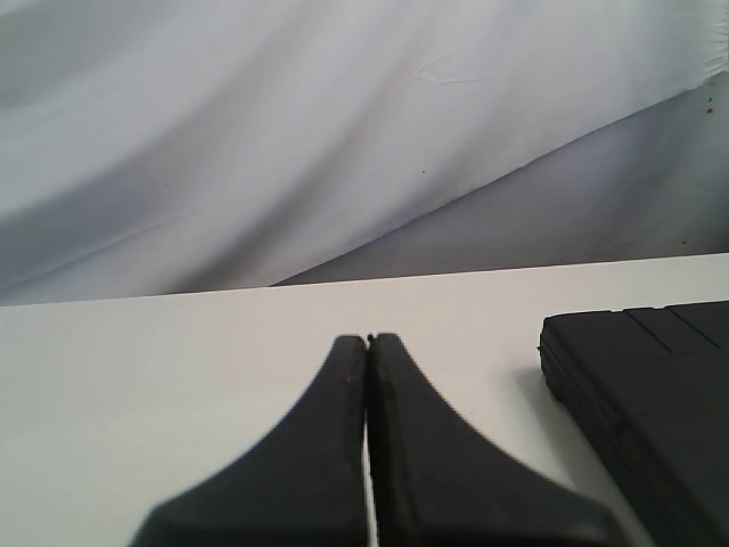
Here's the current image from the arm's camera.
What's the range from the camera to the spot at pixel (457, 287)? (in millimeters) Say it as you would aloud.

Six hundred eighty-five millimetres.

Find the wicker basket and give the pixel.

Not in view.

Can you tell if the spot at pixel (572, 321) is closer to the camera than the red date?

Red date not visible.

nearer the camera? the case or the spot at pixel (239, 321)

The case.

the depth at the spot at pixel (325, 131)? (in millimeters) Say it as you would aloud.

Eight hundred ninety-seven millimetres.

